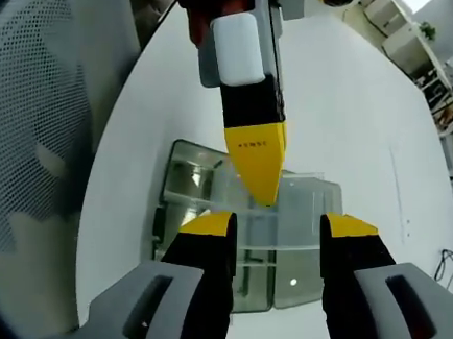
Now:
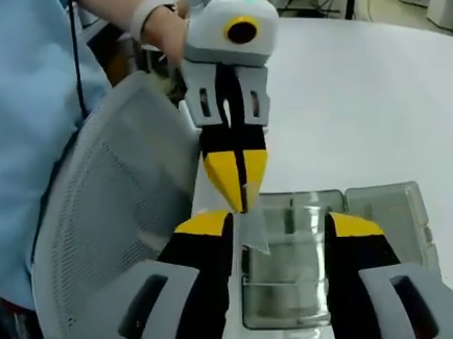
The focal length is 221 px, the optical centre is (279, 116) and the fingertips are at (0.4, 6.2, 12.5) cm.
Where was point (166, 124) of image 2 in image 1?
[113, 23]
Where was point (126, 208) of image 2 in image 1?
[31, 111]
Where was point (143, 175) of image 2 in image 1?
[61, 73]
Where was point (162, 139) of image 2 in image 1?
[99, 37]
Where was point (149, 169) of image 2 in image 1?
[69, 67]
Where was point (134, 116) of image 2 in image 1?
out of view
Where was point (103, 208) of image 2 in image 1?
[3, 103]
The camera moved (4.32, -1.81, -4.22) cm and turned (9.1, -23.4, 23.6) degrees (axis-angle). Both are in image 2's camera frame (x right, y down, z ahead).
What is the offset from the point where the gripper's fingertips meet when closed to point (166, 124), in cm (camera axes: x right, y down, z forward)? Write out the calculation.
Same point in image 1: (113, 23)
Lens distortion: too large to triangulate
Estimated depth ≈ 29.5 cm
Right of the camera ≈ -16.6 cm
Down from the camera ≈ 1.2 cm
From the fingertips = (right, down, depth) − fingertips = (-16.6, 1.2, 29.5) − (0.4, 6.2, 12.5) = (-17.0, -5.0, 17.0) cm
If I closed now, would that point be between the fingertips? no
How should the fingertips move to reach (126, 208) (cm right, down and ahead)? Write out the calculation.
Same point in image 1: (31, 111)
Lens distortion: too large to triangulate
Estimated depth ≈ 22.4 cm
Right of the camera ≈ -20.3 cm
Down from the camera ≈ 12.2 cm
From the fingertips = (right, down, depth) − fingertips = (-20.3, 12.2, 22.4) − (0.4, 6.2, 12.5) = (-20.7, 6.0, 9.9) cm
If I closed now, would that point be between the fingertips? no
